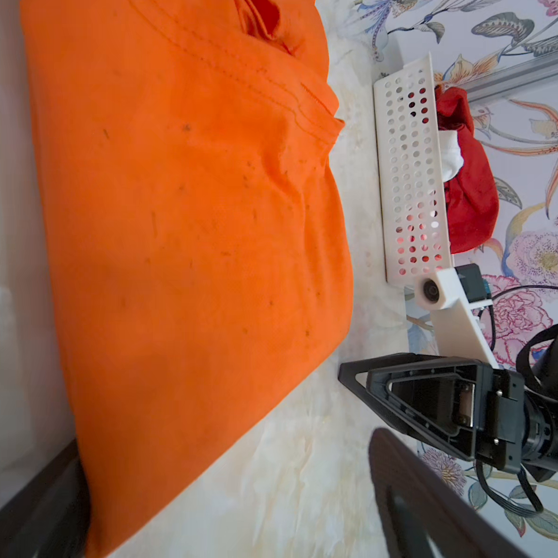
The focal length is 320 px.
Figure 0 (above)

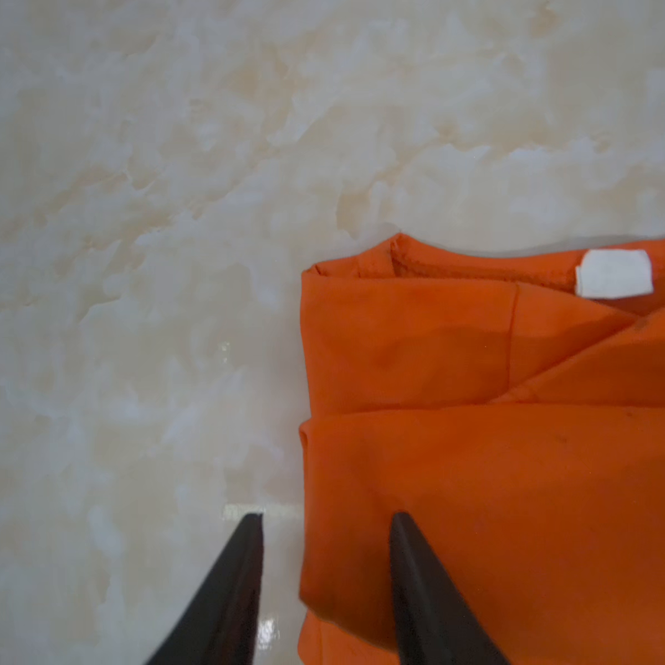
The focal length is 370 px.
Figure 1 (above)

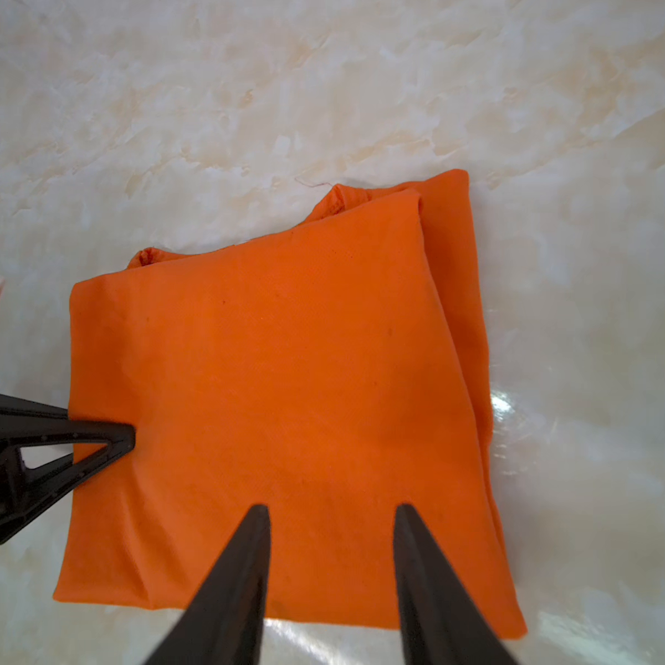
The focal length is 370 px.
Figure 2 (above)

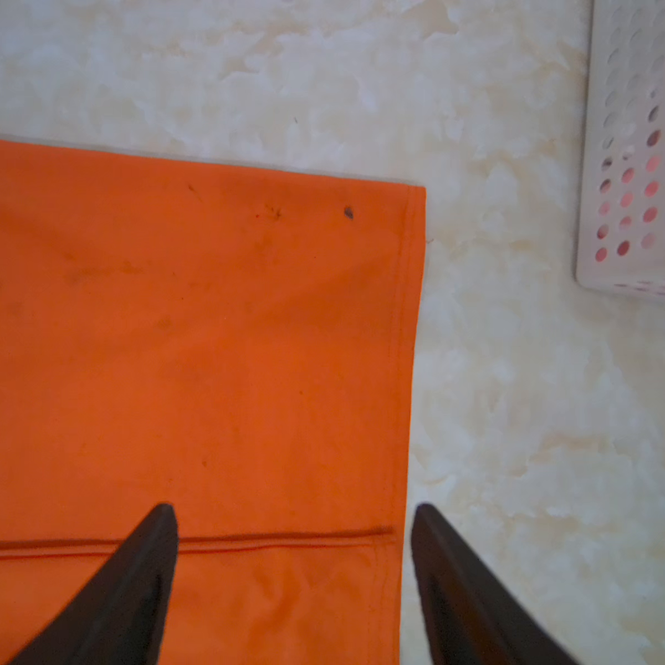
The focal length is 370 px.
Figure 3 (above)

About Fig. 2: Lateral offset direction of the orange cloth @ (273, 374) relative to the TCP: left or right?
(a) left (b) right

(a) left

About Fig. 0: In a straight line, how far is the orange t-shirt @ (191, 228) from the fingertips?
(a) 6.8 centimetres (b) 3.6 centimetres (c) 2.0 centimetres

(a) 6.8 centimetres

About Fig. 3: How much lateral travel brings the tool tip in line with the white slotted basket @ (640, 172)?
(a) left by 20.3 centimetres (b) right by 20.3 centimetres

(b) right by 20.3 centimetres

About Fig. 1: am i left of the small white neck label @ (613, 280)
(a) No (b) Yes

(b) Yes

